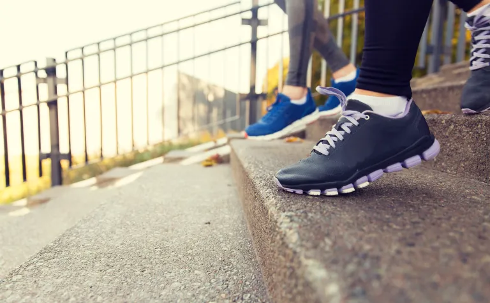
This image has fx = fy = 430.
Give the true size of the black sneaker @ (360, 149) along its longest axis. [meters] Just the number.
0.272
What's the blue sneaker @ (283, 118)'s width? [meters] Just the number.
0.107
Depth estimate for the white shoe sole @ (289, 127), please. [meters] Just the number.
1.257
